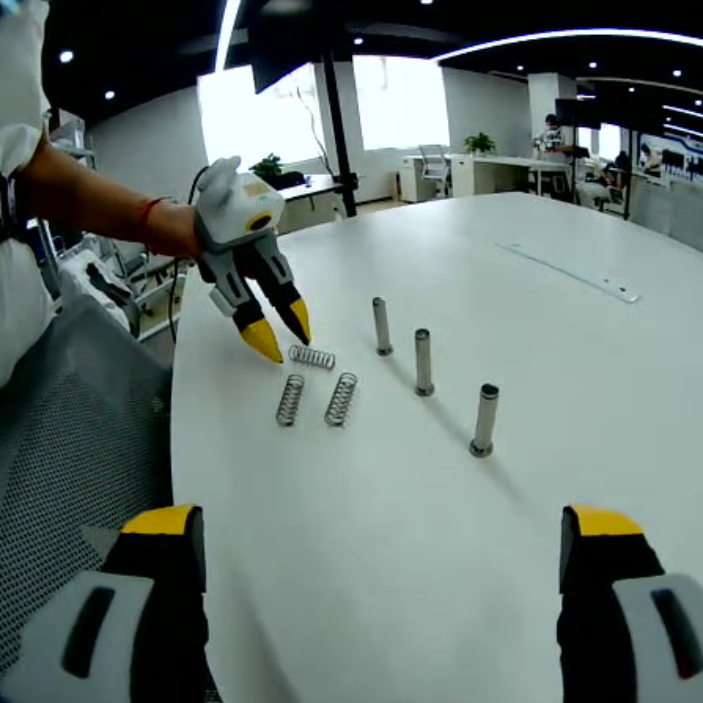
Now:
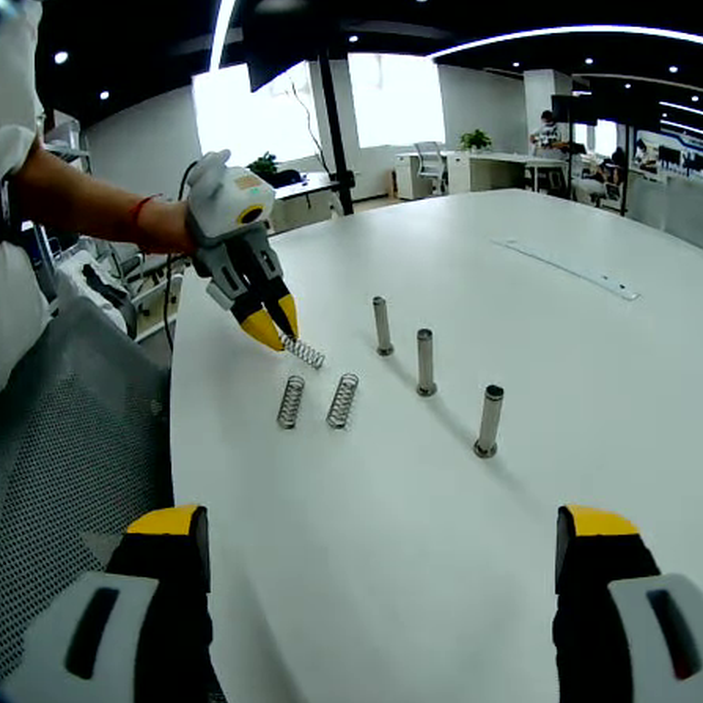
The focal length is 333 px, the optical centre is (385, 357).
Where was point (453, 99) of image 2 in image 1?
[457, 102]
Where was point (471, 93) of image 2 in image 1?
[475, 96]
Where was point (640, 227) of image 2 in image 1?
[643, 231]
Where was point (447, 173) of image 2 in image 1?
[451, 176]
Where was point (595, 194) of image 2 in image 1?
[598, 198]
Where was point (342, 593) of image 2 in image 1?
[337, 590]
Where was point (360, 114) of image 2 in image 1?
[365, 116]
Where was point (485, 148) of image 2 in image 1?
[489, 152]
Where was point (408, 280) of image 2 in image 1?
[409, 282]
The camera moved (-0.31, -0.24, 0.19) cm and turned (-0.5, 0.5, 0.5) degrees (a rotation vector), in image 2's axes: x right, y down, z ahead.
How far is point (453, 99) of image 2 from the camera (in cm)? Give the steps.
Same point in image 1: (457, 102)
Lens distortion: too large to triangulate
Depth ≈ 431.5 cm
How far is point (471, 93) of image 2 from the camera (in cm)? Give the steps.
Same point in image 1: (475, 96)
Lens distortion: too large to triangulate
Depth ≈ 433.1 cm
